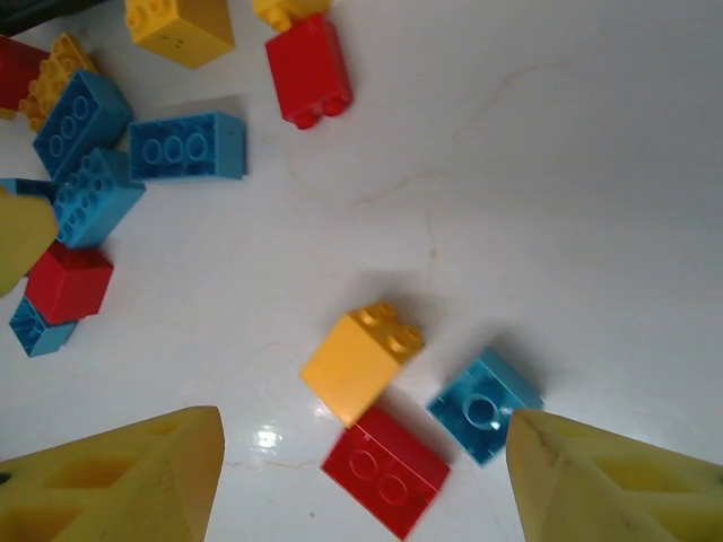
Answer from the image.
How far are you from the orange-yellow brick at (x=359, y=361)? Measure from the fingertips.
About 8.6 cm
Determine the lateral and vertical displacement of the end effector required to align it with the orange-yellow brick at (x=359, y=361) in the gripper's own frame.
Left: 0.2 cm, down: 4.1 cm
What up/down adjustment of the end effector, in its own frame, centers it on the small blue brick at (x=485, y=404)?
Down: 5.2 cm
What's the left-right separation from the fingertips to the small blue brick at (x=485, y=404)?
Right: 4.7 cm
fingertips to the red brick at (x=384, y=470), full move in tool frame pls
Right: 0.9 cm, down: 9.0 cm, forward: 6.3 cm
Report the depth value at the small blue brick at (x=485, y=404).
About 17.3 cm
